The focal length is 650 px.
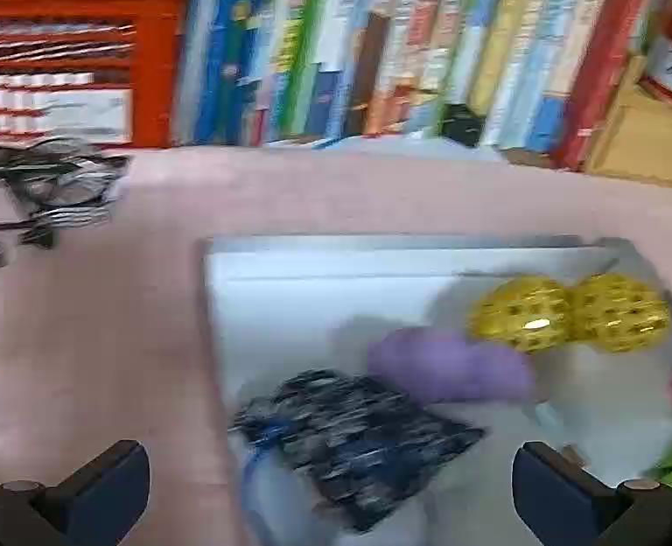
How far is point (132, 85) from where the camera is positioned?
41.7 cm

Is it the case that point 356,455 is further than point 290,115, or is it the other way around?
point 290,115

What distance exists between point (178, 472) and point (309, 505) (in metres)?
0.060

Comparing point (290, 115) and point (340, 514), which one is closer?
point (340, 514)

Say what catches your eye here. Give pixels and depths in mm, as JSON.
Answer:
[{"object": "shallow white tray", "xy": [253, 301], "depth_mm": 361}, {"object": "model bicycle", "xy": [8, 196], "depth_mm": 376}, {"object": "dark blue patterned pouch", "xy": [358, 432], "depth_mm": 244}]

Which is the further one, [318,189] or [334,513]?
[318,189]

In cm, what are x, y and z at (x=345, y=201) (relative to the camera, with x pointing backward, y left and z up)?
(-45.8, -0.6, 5.0)

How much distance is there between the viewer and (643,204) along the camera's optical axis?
1.806ft

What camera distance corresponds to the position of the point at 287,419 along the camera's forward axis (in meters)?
0.266

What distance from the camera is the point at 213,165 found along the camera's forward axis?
0.454 meters

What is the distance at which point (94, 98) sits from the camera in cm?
41.7

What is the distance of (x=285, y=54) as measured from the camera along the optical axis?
1.509 ft

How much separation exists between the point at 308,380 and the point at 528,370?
4.02 inches

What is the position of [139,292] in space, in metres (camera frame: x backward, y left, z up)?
(-0.353, 0.109, -0.011)

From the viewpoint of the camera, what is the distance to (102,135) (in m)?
0.437

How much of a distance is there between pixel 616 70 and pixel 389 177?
0.224 meters

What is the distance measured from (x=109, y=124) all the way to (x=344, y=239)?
0.195 metres

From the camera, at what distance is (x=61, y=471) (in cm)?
26.3
